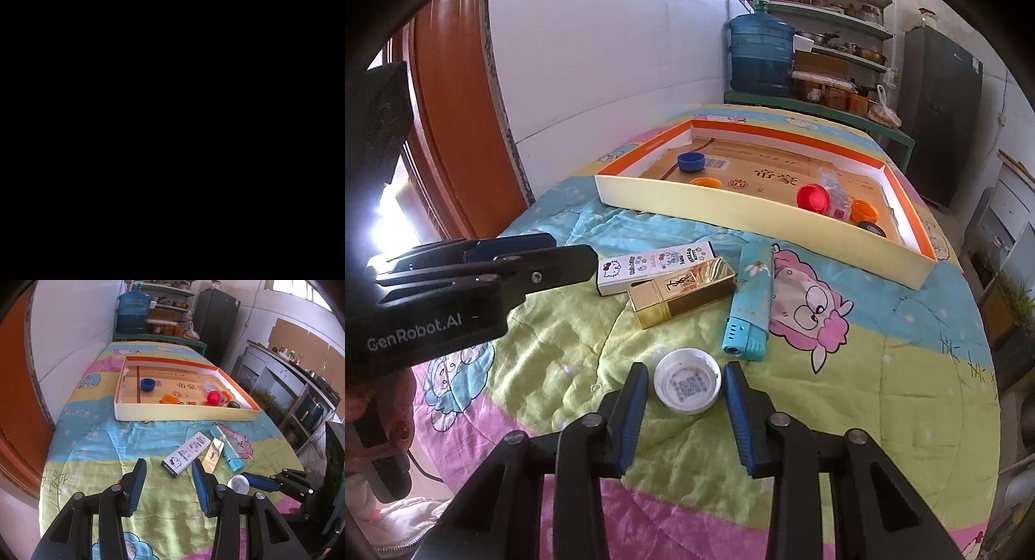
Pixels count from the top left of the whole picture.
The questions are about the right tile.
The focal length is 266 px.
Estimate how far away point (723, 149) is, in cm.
32.0
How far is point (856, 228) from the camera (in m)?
0.150
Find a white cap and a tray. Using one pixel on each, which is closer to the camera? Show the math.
White cap: at (687, 382), depth ≈ 11.8 cm
Tray: at (750, 212), depth ≈ 18.2 cm
Compare the depths: 11.8 < 18.2
Answer: white cap
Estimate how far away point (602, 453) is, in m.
0.067
